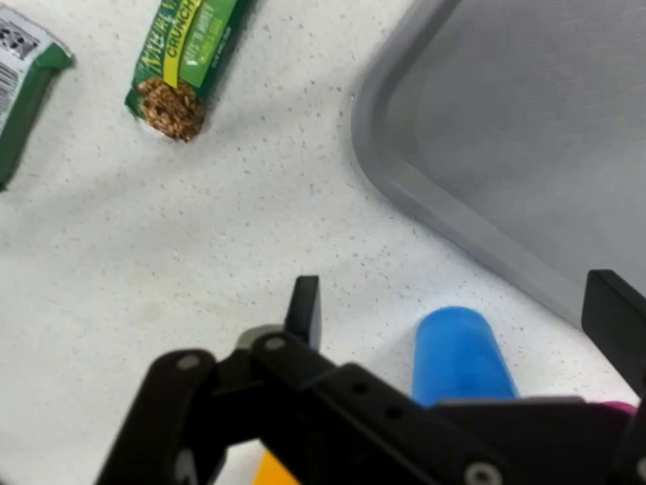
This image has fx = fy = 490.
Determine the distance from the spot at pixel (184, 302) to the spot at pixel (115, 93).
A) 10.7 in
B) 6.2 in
B
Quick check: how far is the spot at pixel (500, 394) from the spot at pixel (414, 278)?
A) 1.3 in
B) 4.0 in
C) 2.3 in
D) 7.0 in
B
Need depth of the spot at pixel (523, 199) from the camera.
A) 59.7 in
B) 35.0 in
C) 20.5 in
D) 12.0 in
D
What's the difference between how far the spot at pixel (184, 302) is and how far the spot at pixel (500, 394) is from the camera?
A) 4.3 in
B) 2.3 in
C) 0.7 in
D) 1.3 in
A
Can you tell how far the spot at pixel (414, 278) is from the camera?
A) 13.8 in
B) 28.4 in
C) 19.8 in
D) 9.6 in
A
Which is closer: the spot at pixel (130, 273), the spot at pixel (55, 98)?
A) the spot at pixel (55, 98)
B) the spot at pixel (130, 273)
A
